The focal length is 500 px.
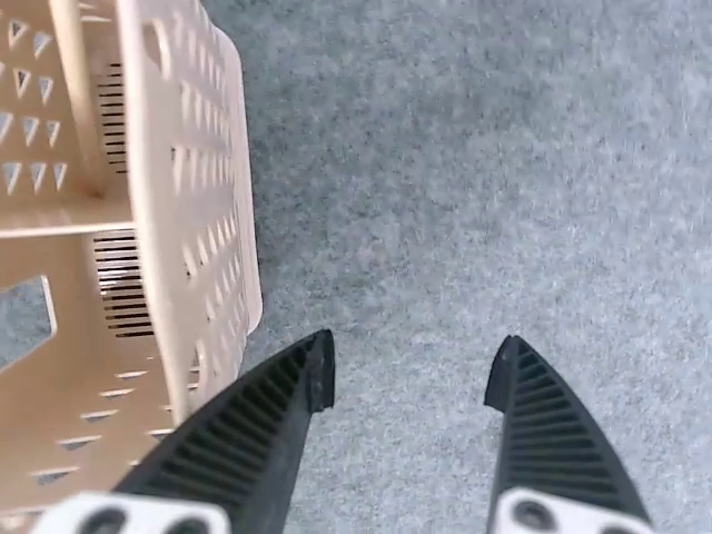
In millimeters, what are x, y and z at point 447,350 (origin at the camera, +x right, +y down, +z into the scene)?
(55, 50, 287)

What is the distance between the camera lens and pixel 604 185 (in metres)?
0.287

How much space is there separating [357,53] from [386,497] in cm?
24.4

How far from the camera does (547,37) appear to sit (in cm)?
26.1

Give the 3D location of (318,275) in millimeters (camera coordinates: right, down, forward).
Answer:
(-17, 7, 262)

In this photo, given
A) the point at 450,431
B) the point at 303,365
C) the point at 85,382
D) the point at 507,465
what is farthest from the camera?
the point at 450,431

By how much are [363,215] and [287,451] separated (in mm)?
171

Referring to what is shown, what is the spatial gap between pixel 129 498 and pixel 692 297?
0.347 metres

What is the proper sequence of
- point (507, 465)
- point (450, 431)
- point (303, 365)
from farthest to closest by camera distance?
1. point (450, 431)
2. point (303, 365)
3. point (507, 465)

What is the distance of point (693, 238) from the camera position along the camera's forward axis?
305 mm

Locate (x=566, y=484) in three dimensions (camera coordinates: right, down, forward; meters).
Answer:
(0.035, 0.036, 0.082)

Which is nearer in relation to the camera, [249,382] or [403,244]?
[249,382]

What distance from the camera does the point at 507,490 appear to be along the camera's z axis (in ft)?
0.263

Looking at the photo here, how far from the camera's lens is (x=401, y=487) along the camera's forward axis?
29.7 centimetres

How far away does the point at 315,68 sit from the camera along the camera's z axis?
0.242m

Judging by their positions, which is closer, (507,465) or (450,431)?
(507,465)

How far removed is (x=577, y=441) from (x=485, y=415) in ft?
0.719

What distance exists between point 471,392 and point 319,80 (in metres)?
0.191

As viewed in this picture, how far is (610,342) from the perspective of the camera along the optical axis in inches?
12.32

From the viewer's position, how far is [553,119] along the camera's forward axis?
0.892 ft

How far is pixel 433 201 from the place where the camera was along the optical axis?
0.267 meters

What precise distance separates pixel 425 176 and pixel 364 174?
0.033m
